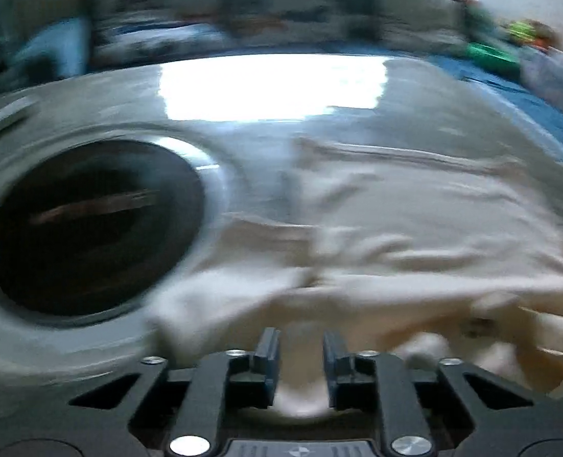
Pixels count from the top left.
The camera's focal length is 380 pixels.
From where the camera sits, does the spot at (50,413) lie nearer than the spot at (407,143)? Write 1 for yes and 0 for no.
1
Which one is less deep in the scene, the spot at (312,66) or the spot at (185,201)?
The spot at (185,201)
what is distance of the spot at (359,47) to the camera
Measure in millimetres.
1798 mm
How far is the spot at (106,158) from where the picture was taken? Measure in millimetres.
368 mm
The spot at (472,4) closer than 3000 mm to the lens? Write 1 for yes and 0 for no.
1
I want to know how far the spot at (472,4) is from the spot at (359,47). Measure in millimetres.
1122 mm
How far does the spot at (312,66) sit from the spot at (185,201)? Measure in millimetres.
382 mm
